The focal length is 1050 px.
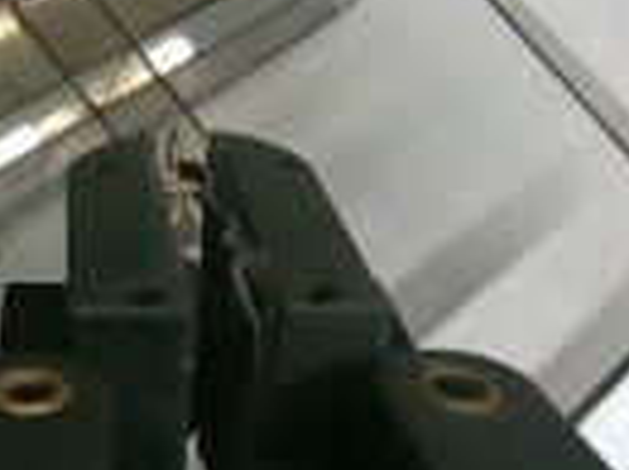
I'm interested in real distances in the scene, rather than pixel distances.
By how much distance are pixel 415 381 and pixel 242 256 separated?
0.020 metres

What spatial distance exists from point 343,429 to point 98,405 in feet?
0.066

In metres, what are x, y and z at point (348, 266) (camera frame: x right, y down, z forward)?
(0.002, 0.002, 0.087)

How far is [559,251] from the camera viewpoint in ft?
0.700

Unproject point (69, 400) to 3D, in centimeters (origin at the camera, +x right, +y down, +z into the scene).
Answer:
(-1.7, 1.1, 7.1)

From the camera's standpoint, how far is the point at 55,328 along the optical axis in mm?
85

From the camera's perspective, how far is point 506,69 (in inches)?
9.06

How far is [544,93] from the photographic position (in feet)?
0.759

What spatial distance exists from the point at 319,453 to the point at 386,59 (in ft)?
0.479

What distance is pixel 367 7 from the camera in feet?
0.733

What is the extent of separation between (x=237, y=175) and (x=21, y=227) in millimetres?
84

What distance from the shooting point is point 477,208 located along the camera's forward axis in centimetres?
21.0

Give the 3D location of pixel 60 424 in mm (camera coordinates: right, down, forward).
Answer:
(-17, 13, 68)

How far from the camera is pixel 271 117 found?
0.660ft

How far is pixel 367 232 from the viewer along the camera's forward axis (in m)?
0.198

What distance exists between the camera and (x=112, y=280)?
82 mm

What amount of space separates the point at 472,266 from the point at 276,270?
124mm
